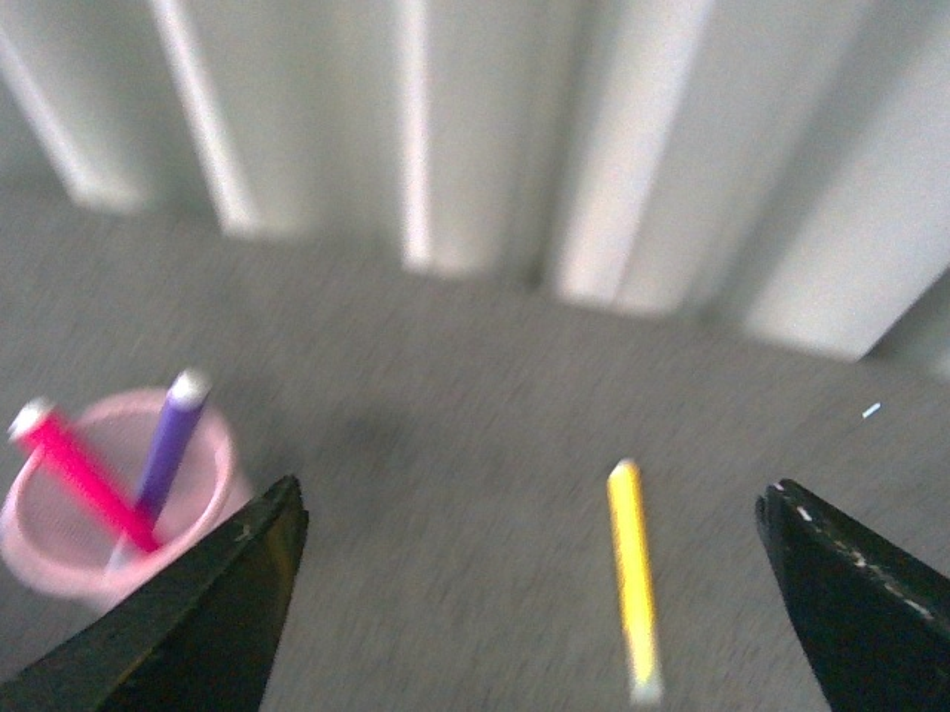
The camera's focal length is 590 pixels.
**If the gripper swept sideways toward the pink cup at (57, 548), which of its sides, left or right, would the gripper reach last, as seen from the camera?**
left

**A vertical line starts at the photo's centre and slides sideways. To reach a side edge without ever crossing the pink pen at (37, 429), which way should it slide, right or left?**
right

